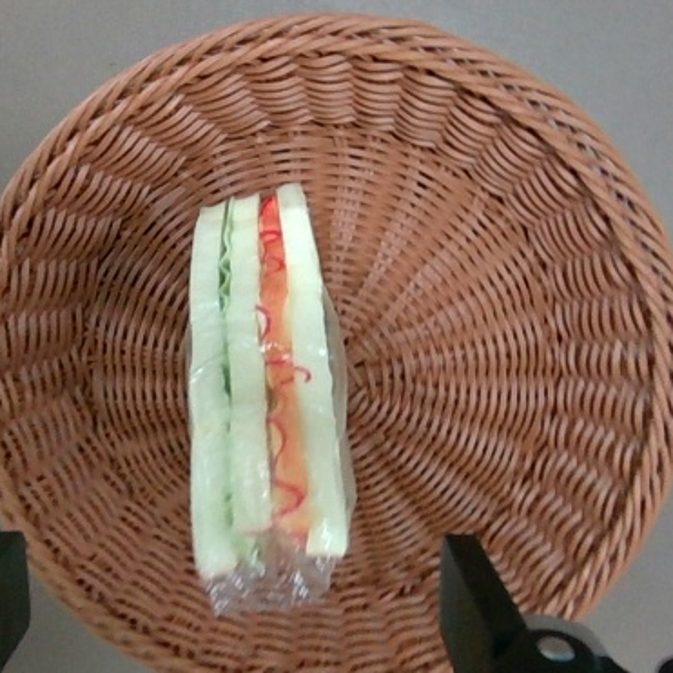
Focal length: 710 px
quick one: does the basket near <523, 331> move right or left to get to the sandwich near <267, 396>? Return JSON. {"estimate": "left"}
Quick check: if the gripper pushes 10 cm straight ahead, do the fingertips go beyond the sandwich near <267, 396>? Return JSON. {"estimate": true}
